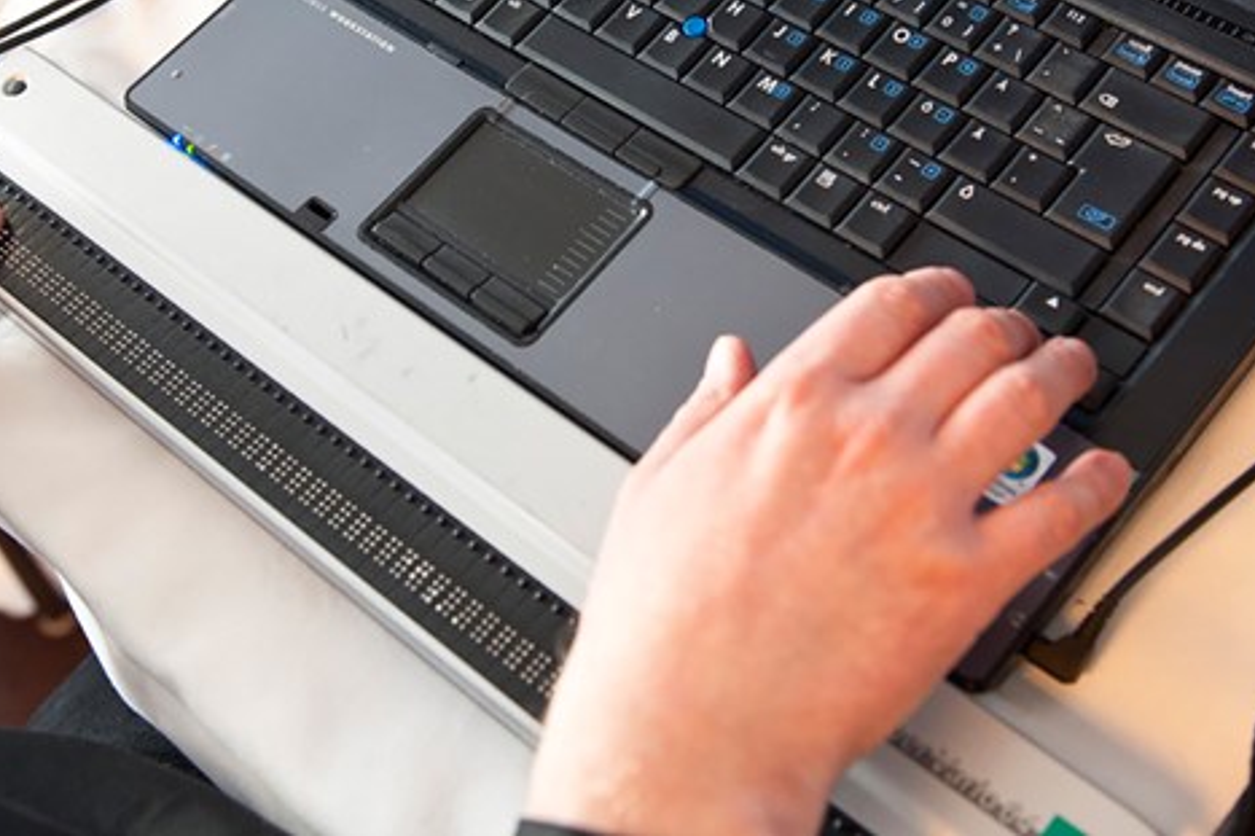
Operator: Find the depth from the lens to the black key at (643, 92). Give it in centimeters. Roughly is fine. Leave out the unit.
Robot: 88
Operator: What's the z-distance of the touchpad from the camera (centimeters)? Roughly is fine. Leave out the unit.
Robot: 86
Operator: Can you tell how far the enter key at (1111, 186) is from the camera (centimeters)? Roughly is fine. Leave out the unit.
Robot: 82
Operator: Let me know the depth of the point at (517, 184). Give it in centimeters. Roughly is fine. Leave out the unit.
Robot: 87
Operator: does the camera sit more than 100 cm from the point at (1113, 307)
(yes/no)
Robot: no
